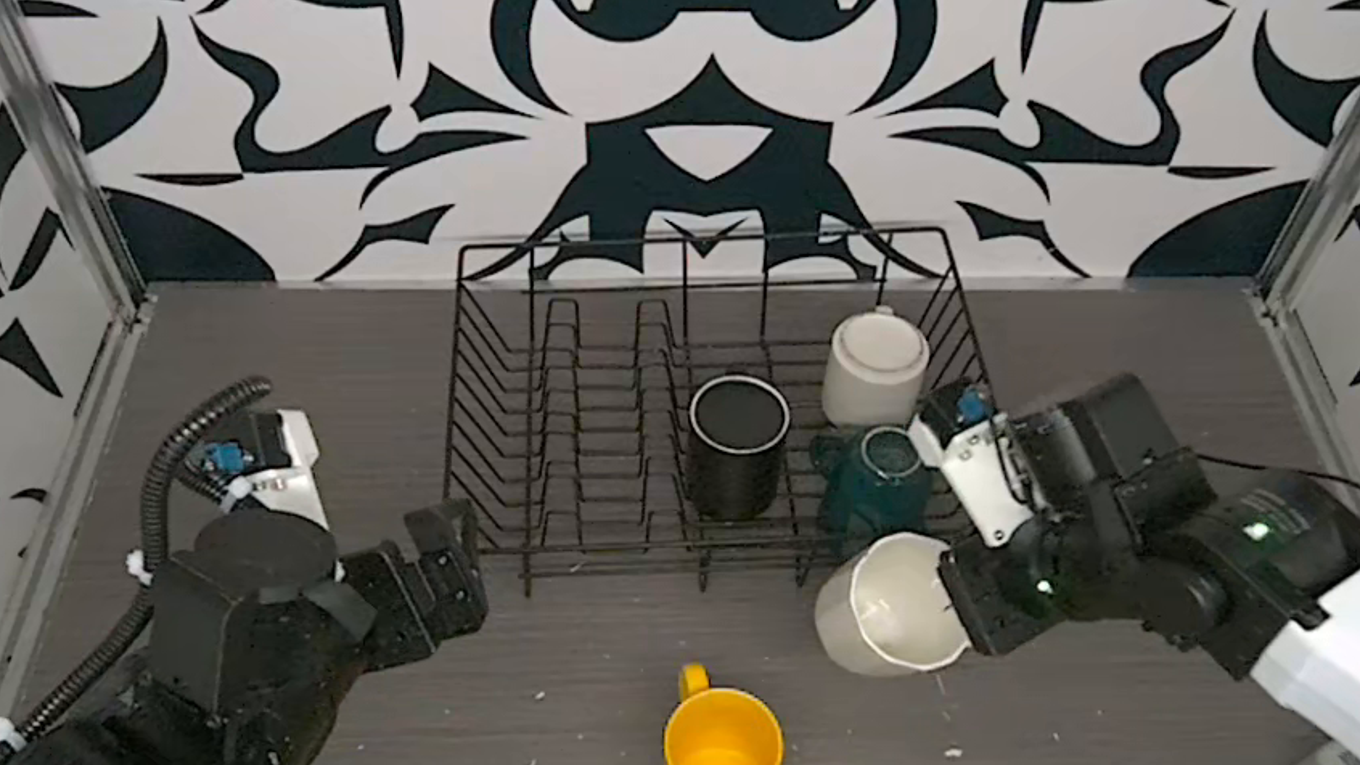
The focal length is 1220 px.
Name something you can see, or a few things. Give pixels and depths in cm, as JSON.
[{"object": "white mug red inside", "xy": [875, 362], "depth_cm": 104.3}, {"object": "yellow mug", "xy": [725, 746], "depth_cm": 89.7}, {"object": "black mug", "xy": [735, 462], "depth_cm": 97.7}]
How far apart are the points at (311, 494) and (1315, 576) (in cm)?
45.4
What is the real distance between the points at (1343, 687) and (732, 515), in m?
0.585
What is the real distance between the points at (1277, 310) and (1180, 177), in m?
0.203
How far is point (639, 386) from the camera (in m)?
1.080
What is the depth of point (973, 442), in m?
0.686
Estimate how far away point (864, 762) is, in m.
0.934
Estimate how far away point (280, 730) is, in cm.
51.9
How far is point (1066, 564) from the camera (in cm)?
62.3
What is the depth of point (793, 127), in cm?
115.2
